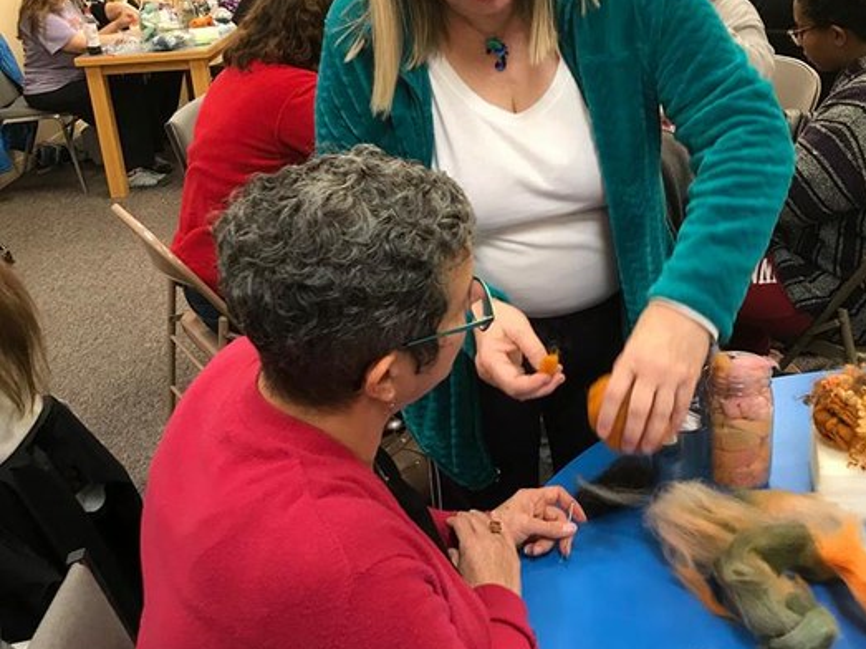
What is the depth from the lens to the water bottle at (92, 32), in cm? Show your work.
Opposite edges: (88, 15), (95, 54)
True size parallel to the image plane: about 22.3 cm
Size in the image = sqrt((95 - 88)^2 + (54 - 15)^2) = 40 px
Focal length: about 970 px
Distance = focal length * true size / size in the image = 970 * 22.3 / 40 = 540.8 cm
